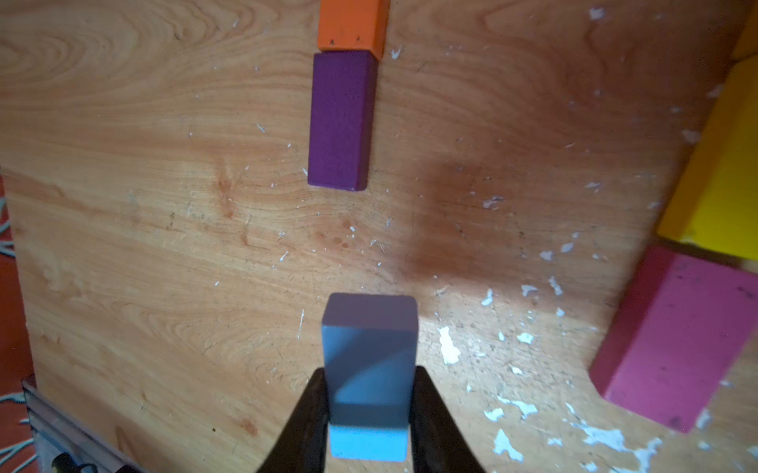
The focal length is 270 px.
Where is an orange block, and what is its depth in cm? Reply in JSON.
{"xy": [350, 20], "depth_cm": 12.1}
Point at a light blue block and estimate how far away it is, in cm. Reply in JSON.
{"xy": [369, 348], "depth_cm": 8.0}
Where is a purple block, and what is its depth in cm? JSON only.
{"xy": [340, 118], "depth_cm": 13.0}
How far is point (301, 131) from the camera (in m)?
0.154
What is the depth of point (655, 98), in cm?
9.9
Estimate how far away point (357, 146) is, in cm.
13.0
